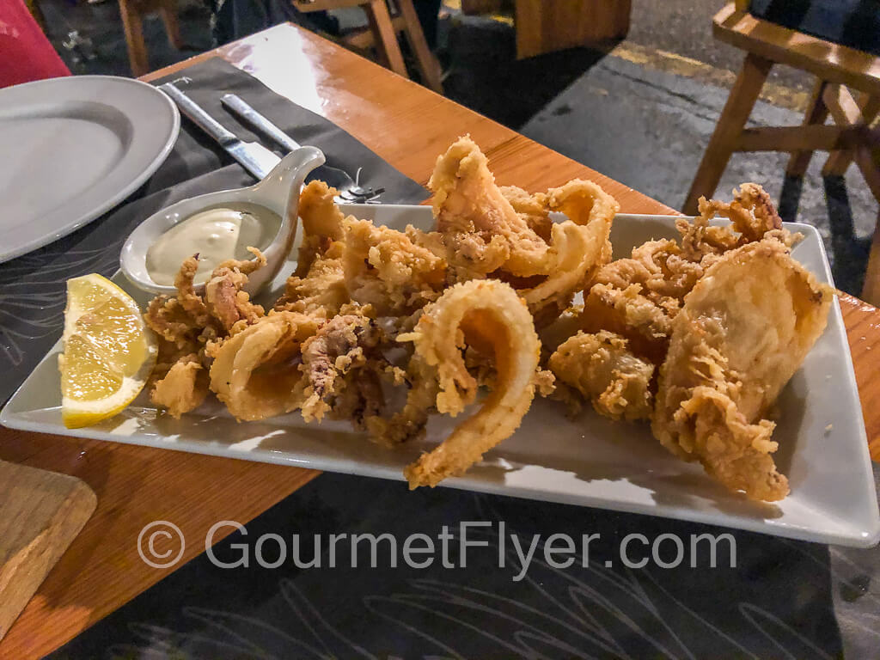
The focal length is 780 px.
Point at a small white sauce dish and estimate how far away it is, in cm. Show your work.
Location: (255, 194)
Edge pixels: (121, 268), (322, 162)
Span in the image = sqrt((322 - 121)^2 + (268 - 162)^2) = 227 px
True span: about 11.0 cm
Distance from the camera = focal length * true span / span in the image = 780 * 11.0 / 227 = 37.8 cm
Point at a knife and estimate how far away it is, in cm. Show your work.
Location: (224, 137)
Edge pixels: (159, 85), (270, 171)
Span in the image = sqrt((270 - 159)^2 + (171 - 85)^2) = 140 px
True span: about 8.5 cm
Distance from the camera = focal length * true span / span in the image = 780 * 8.5 / 140 = 47.4 cm
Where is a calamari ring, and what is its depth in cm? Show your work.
Location: (459, 389)
Edge pixels: (455, 473), (491, 280)
Span in the image = sqrt((491 - 455)^2 + (473 - 280)^2) = 196 px
True span: about 6.6 cm
Distance from the camera = focal length * true span / span in the image = 780 * 6.6 / 196 = 26.3 cm
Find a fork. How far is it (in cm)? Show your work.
Location: (289, 143)
Edge pixels: (222, 96), (376, 202)
Span in the image = sqrt((376 - 222)^2 + (202 - 96)^2) = 187 px
True span: about 10.7 cm
Distance from the camera = focal length * true span / span in the image = 780 * 10.7 / 187 = 44.6 cm
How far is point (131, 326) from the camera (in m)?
0.327
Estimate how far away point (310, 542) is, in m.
0.298
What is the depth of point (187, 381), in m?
0.298
